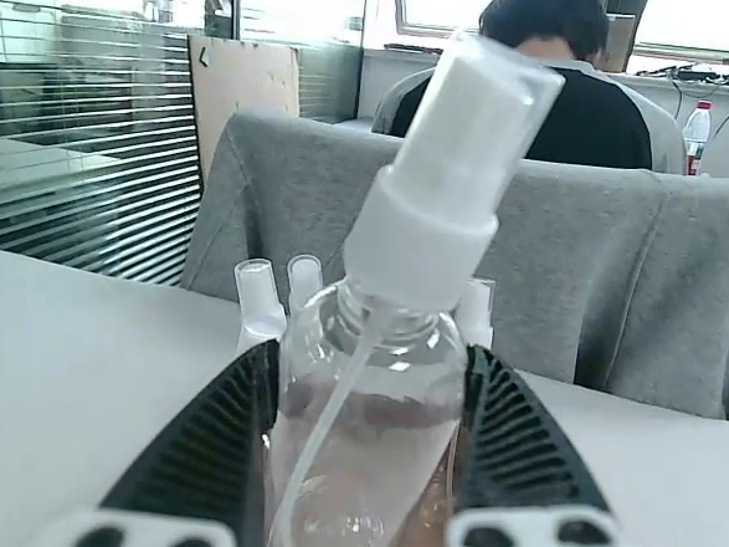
lens-to-spot at pixel (x=719, y=341) distance: 44.3 cm
the spot at pixel (x=571, y=532) vs the spot at pixel (x=10, y=320) nearer camera: the spot at pixel (x=571, y=532)
the spot at pixel (x=190, y=505) depth: 8.4 cm
